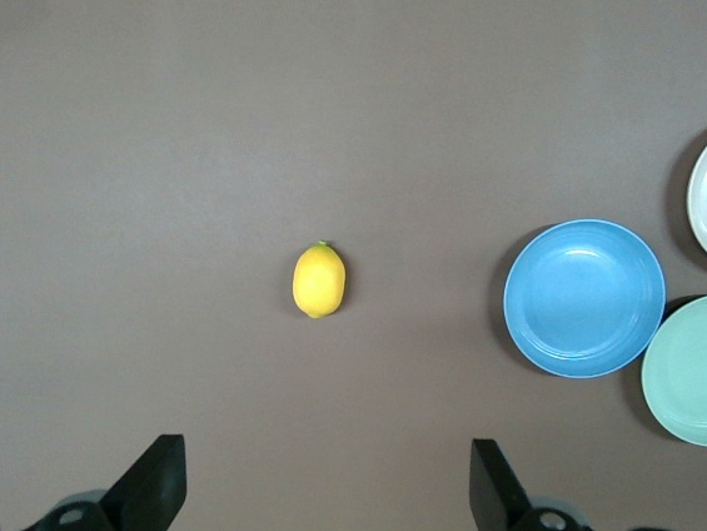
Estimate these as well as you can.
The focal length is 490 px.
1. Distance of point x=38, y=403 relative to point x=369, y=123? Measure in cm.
about 58.3 centimeters
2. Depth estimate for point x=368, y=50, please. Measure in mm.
about 596 millimeters
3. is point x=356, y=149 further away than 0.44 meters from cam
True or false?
true
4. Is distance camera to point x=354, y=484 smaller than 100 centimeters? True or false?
true
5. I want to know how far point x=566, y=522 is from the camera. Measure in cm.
about 10.1 centimeters
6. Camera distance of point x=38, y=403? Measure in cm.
about 65.7 centimeters
